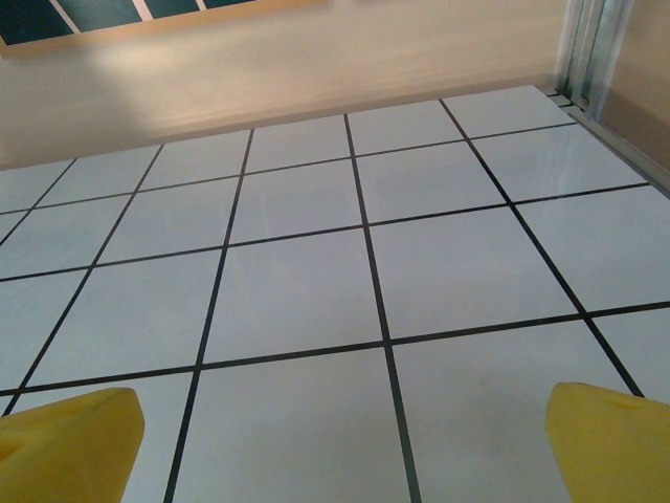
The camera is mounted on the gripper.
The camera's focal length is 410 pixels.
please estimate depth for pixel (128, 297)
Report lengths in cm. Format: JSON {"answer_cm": 26.7}
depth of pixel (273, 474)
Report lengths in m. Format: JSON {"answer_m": 0.170}
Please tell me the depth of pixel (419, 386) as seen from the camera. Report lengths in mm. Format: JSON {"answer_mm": 190}
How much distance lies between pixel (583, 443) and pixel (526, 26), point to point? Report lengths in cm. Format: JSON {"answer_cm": 46.6}
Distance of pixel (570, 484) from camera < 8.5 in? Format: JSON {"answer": true}
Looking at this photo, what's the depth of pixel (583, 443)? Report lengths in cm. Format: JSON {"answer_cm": 8.0}
